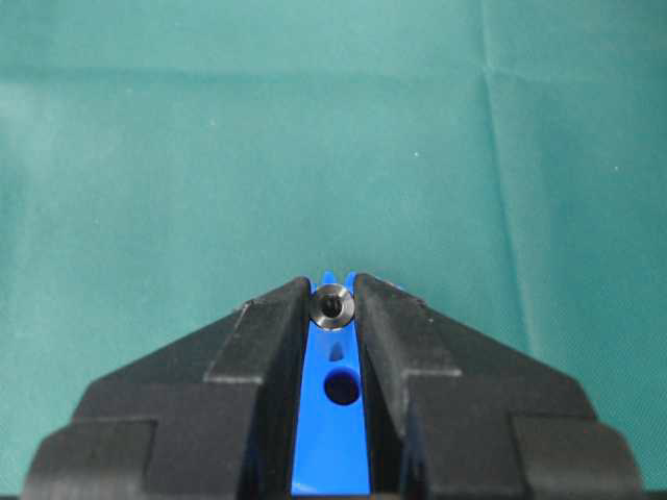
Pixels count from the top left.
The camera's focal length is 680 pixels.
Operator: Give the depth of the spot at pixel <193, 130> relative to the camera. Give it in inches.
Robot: 11.4
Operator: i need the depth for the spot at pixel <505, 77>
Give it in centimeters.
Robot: 30.3
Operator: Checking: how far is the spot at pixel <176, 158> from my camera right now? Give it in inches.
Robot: 11.3
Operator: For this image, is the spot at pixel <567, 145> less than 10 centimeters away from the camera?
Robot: no
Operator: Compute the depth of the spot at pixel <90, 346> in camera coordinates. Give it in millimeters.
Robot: 263
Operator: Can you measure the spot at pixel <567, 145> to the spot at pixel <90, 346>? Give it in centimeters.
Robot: 21.6
